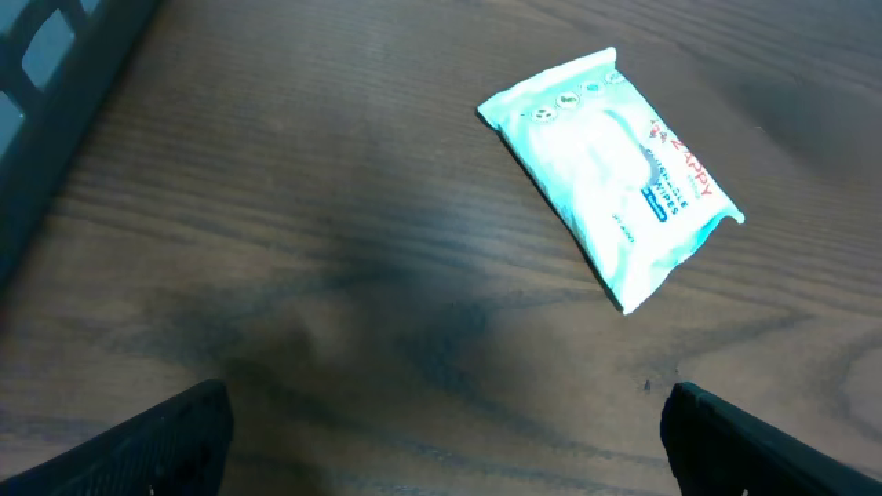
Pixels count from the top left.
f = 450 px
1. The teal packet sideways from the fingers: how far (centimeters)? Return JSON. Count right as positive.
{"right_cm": 8.8}
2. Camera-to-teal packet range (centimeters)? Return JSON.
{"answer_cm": 20.5}
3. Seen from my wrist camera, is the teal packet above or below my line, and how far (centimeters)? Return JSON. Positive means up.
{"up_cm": 0.4}
